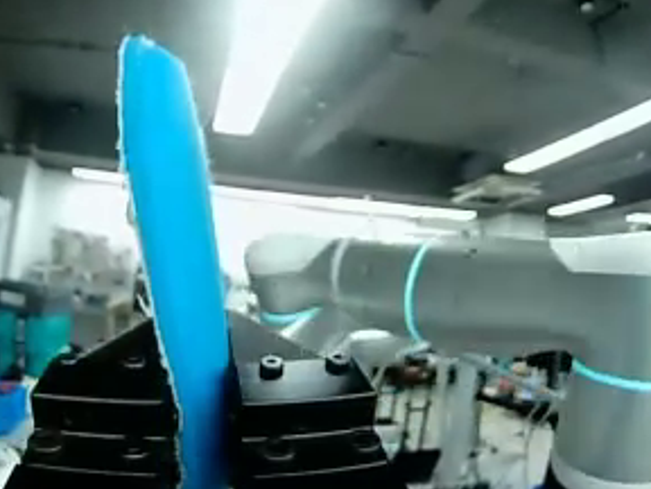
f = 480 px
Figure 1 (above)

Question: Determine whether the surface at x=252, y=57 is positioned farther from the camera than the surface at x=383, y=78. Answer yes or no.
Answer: no

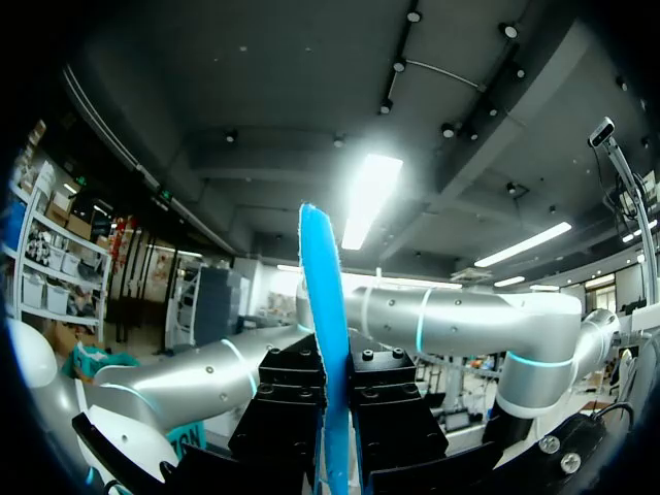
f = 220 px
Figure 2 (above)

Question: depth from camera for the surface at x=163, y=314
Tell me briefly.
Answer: The depth at the surface at x=163, y=314 is 338 cm.

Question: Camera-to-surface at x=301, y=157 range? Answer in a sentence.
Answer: Looking through the camera, the surface at x=301, y=157 is about 231 cm away.

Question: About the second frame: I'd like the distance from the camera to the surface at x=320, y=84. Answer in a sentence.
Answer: Along the camera's viewing axis, the surface at x=320, y=84 is 141 cm out.

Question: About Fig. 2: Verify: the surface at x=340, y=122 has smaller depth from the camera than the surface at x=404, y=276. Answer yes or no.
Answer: yes

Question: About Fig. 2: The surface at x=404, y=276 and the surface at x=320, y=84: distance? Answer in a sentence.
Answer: The Euclidean distance from the surface at x=404, y=276 to the surface at x=320, y=84 measures 393 cm.

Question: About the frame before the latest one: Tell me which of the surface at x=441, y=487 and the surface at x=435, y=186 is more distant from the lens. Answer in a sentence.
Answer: Of the surface at x=441, y=487 and the surface at x=435, y=186, the more distant from the viewpoint is the surface at x=435, y=186.

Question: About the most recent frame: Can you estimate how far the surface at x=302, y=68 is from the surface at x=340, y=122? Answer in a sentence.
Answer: The surface at x=340, y=122 and the surface at x=302, y=68 sit about 68 cm from each other.

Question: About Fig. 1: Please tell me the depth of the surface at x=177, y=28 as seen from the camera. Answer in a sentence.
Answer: From where the picture was taken, the surface at x=177, y=28 is about 267 cm away.

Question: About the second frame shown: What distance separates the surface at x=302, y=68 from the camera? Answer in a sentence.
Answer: The z-distance from the camera to the surface at x=302, y=68 is 125 cm.

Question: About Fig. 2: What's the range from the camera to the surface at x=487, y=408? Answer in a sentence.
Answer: Along the camera's viewing axis, the surface at x=487, y=408 is 129 cm out.

